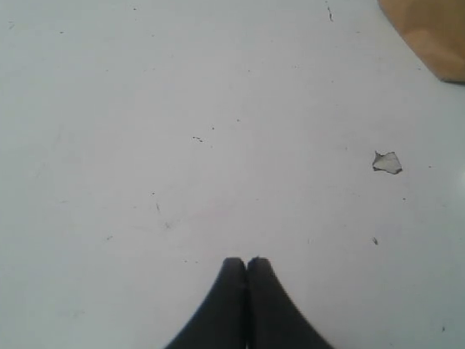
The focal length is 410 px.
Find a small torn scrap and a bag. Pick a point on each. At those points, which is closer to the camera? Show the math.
Small torn scrap: at (387, 163), depth ≈ 29.7 cm
Bag: at (457, 34), depth ≈ 34.1 cm
Comparison: 29.7 < 34.1
Closer: small torn scrap
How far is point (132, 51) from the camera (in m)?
0.390
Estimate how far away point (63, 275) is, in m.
0.239
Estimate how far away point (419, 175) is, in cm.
28.9
